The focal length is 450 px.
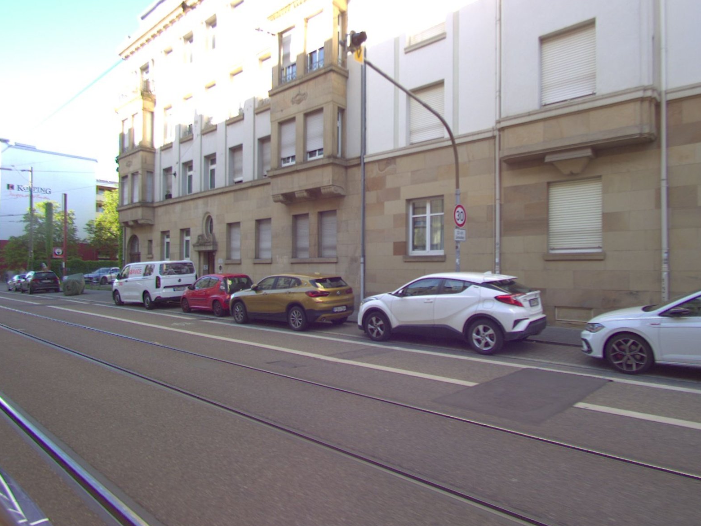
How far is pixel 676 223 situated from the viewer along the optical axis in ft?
31.7

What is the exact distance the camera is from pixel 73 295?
27.9 metres

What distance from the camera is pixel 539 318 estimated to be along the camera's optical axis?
28.4 feet

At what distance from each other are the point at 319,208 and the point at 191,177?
36.4 feet

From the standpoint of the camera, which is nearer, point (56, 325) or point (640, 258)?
point (640, 258)

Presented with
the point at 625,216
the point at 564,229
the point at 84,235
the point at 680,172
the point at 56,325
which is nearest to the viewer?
the point at 680,172

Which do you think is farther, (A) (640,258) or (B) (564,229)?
(B) (564,229)

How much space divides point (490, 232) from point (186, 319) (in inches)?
405

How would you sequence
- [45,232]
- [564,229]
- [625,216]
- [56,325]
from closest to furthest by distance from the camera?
[625,216], [564,229], [56,325], [45,232]

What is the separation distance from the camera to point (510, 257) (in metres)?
12.2

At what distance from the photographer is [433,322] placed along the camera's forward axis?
30.6ft

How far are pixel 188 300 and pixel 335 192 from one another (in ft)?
22.1

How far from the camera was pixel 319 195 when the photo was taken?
17244 mm

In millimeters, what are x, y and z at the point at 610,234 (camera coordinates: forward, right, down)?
(10534, 6191, -659)

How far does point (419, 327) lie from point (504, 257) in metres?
4.14

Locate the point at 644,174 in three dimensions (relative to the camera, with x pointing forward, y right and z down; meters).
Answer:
(10.07, 6.70, -1.95)

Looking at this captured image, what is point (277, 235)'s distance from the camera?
19137mm

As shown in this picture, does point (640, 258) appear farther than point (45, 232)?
No

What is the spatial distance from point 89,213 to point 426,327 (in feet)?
225

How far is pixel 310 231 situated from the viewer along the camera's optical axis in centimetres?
1770

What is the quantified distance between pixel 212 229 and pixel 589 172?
1745 centimetres

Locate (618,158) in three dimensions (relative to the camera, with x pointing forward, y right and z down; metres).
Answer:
(10.42, 6.30, -2.40)

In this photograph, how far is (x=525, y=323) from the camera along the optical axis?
836cm
